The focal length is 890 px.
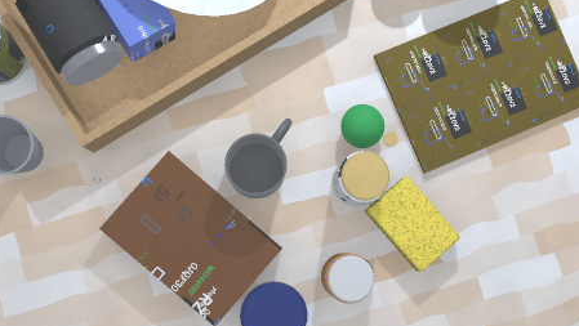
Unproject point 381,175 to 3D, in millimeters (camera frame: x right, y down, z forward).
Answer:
(108, 15, 1045)

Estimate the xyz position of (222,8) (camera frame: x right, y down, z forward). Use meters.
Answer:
(-0.081, -0.189, 1.100)

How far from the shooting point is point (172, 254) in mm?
1122

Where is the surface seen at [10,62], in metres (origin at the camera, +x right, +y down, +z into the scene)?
(-0.337, -0.122, 1.109)

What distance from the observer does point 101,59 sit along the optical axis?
1.06 metres

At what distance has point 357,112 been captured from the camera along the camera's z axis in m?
1.13

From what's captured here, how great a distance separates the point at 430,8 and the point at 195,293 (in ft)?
1.60

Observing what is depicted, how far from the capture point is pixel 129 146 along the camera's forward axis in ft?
3.83

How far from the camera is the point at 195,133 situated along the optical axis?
3.840 ft

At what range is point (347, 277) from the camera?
105.3 cm

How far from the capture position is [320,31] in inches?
46.75

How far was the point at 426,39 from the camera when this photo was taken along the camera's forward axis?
3.874 ft

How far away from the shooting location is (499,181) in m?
1.18
